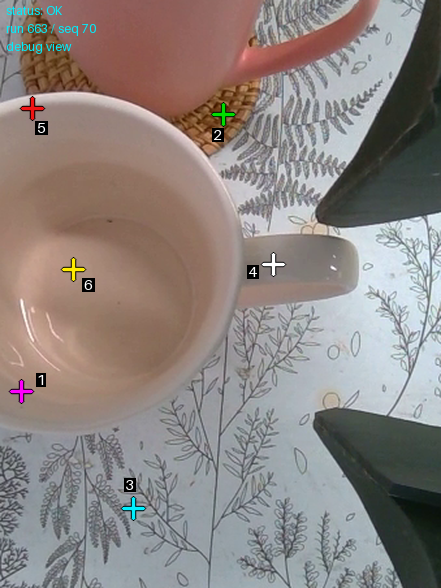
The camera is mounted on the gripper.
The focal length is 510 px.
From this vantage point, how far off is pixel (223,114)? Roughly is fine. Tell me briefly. Roughly 233 mm.
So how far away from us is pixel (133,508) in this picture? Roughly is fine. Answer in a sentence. Pixel (133,508) sits about 213 mm away.
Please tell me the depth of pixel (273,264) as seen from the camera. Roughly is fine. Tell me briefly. Estimated at 143 mm.
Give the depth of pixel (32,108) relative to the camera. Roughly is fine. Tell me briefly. Approximately 134 mm.
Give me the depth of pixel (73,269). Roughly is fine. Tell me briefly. Around 213 mm.
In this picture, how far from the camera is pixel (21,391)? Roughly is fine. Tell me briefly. Estimated at 142 mm.
